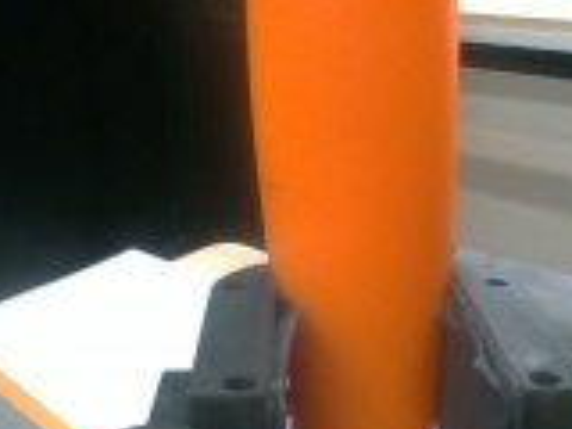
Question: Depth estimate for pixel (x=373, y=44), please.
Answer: 8.8 centimeters

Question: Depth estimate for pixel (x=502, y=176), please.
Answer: 154.8 centimeters

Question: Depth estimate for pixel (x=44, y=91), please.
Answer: 142.5 centimeters

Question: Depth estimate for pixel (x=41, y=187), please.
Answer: 143.6 centimeters

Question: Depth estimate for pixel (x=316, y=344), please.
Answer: 9.6 centimeters

